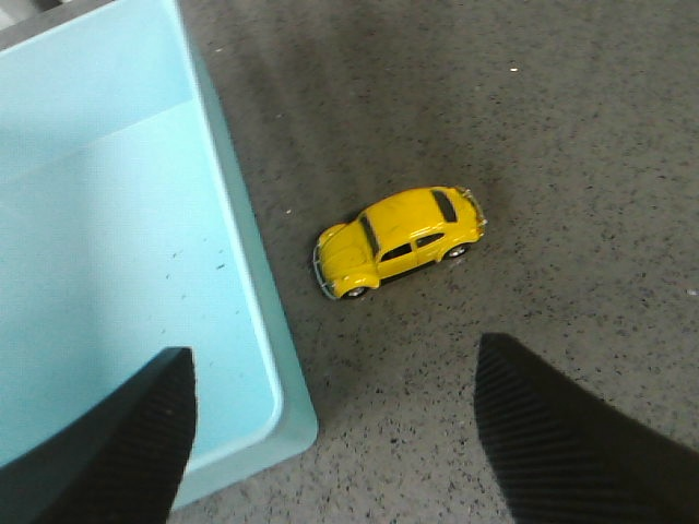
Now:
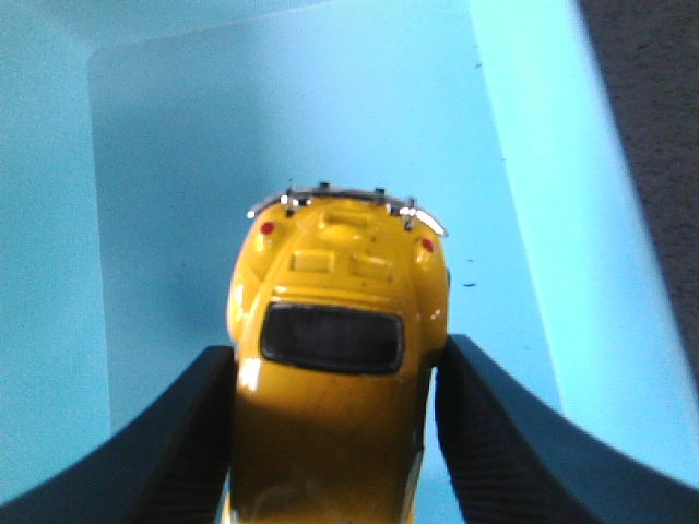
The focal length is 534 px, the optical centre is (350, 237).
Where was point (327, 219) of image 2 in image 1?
moved
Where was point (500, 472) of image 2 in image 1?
on the gripper
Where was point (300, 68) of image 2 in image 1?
[114, 162]
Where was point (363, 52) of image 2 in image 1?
[153, 144]
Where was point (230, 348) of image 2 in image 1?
on the gripper
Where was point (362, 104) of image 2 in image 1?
[153, 172]
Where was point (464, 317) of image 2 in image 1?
[226, 282]
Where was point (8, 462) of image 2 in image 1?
out of view
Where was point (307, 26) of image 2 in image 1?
[118, 138]
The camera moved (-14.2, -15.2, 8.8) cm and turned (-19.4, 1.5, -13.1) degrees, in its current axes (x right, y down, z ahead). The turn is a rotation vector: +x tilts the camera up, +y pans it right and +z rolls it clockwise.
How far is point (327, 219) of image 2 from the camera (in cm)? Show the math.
Match in image 1: it moved, so can't triangulate
Estimated depth ≈ 10.3 cm
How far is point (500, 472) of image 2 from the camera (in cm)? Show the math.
Match in image 1: it moves with the camera, so can't triangulate
Estimated depth ≈ 8.2 cm
